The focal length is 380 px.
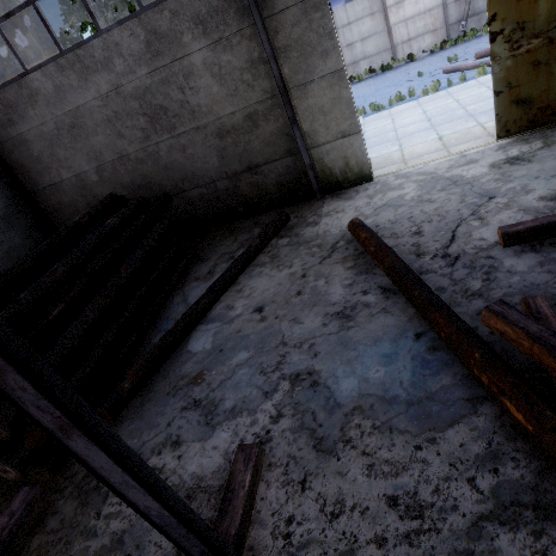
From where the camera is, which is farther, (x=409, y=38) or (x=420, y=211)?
(x=409, y=38)

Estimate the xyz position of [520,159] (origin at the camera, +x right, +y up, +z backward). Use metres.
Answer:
(4.68, 2.27, -7.26)

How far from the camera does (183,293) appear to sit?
26.3ft

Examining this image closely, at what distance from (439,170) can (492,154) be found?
1.05 meters

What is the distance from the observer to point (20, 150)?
1026 centimetres

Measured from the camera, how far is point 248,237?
30.1ft

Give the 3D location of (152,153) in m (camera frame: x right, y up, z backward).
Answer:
(-3.10, 3.07, -9.68)

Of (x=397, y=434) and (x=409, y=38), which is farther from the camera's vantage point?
(x=409, y=38)

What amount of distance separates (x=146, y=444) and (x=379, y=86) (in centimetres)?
1911

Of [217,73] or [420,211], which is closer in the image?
[420,211]

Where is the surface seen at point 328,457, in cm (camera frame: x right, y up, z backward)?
(51, -180, -377)

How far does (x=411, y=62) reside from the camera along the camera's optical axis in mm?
20788

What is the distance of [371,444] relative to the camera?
12.2ft

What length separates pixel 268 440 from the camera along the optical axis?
13.8 ft

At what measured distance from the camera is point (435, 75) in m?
16.1

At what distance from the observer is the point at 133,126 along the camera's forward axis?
936 cm

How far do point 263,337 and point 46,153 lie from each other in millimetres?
8355

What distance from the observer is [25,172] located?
34.9 ft

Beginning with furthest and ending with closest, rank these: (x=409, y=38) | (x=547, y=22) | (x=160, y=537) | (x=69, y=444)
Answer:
(x=409, y=38) > (x=547, y=22) > (x=160, y=537) > (x=69, y=444)

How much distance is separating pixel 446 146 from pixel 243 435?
8502mm

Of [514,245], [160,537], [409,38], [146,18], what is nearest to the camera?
[160,537]

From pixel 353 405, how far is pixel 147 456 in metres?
2.61

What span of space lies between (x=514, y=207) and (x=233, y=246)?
18.7 feet
